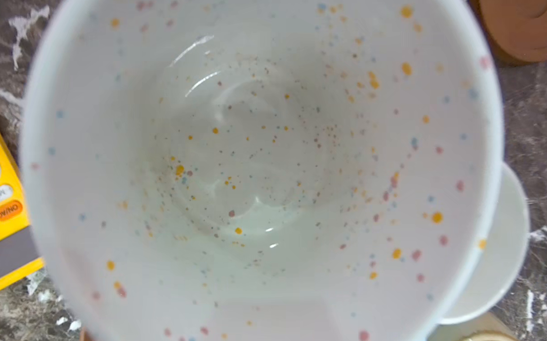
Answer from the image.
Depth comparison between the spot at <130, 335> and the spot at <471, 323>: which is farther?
the spot at <471, 323>
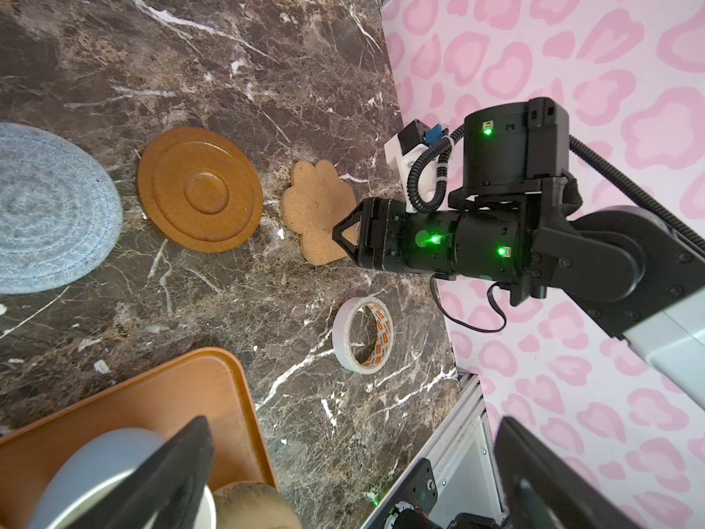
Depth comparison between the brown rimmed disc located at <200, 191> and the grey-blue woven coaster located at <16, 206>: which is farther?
the brown rimmed disc
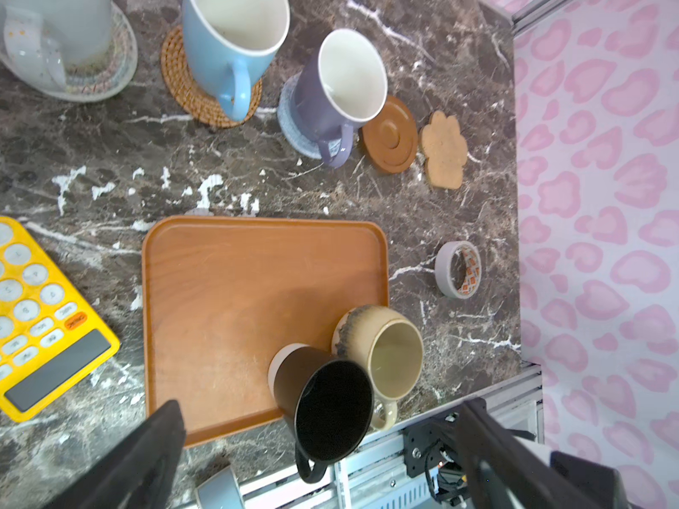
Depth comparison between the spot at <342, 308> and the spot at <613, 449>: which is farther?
the spot at <613, 449>
